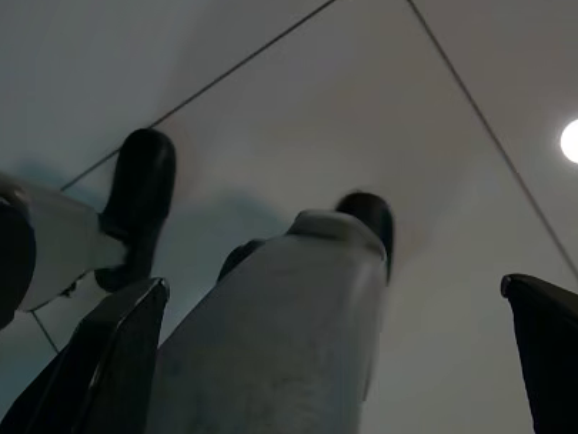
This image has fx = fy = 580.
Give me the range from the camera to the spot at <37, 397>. Close to 0.076 m.
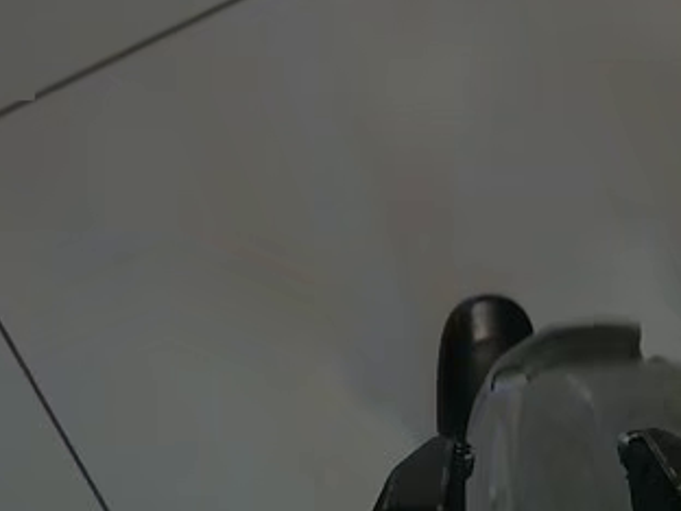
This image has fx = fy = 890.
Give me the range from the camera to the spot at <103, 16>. Close to 0.652 m.
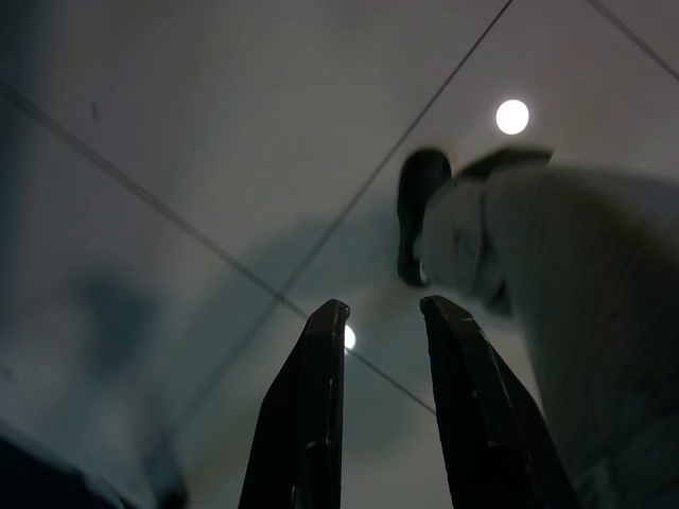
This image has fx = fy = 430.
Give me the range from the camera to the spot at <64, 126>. Close to 0.609 m.
